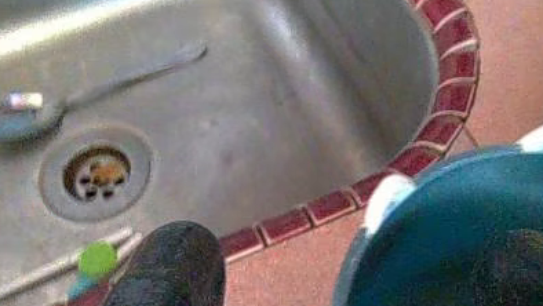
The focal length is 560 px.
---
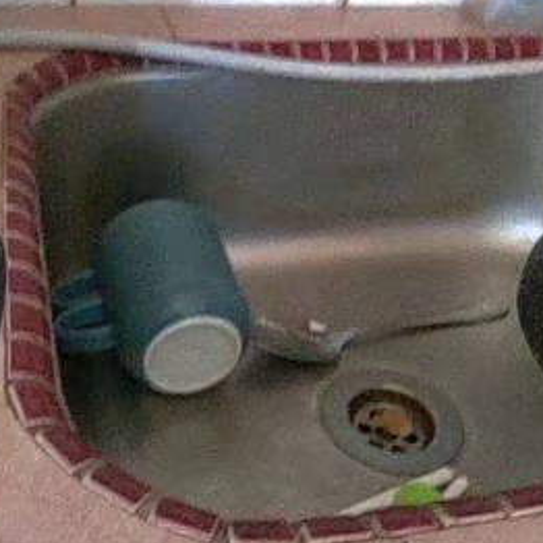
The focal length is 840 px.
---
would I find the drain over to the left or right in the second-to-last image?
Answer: Left.
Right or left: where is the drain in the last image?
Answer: Right.
